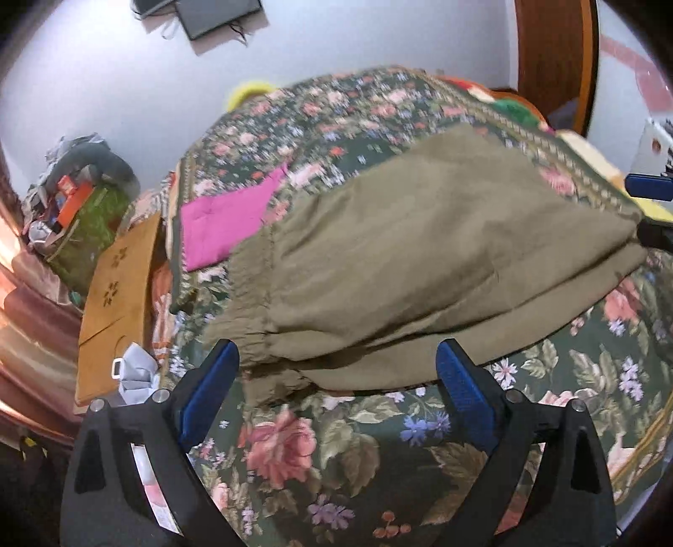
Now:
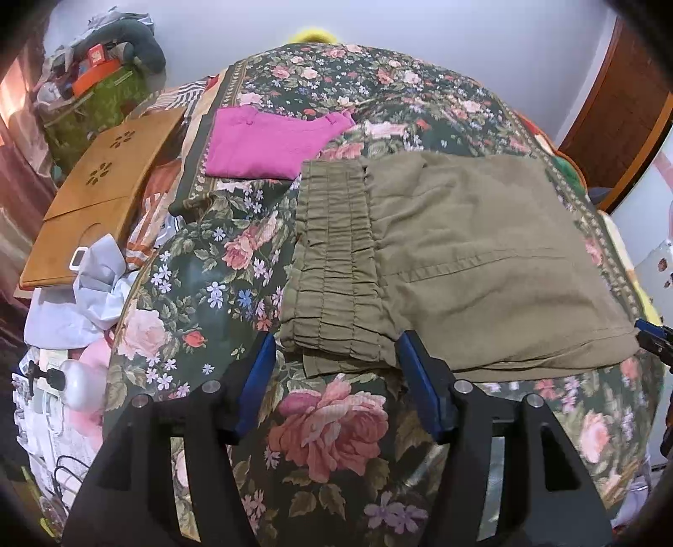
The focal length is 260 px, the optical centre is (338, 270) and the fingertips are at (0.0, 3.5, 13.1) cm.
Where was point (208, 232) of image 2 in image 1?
[200, 320]
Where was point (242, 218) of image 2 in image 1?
[223, 298]
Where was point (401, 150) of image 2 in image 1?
[321, 190]
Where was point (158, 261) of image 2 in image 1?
[171, 354]
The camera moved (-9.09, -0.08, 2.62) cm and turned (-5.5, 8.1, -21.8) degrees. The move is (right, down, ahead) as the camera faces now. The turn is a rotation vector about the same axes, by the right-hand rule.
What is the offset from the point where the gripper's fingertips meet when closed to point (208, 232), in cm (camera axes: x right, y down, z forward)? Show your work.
Match in image 1: (200, 320)
Lens distortion: too large to triangulate
Depth ≈ 25.7 cm
Right of the camera ≈ -14.2 cm
Down from the camera ≈ -4.2 cm
From the fingertips = (right, down, depth) - fingertips = (-14.2, -4.2, 25.7) - (0.0, 3.5, 13.1) = (-14.2, -7.7, 12.6) cm
Would closing now pinch that exact spot? no
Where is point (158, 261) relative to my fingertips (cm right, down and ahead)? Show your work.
Match in image 1: (171, 354)
Lens distortion: too large to triangulate
Depth ≈ 21.8 cm
Right of the camera ≈ -18.3 cm
Down from the camera ≈ -1.0 cm
From the fingertips = (right, down, depth) - fingertips = (-18.3, -1.0, 21.8) - (0.0, 3.5, 13.1) = (-18.3, -4.5, 8.7) cm
Would closing now pinch that exact spot? no
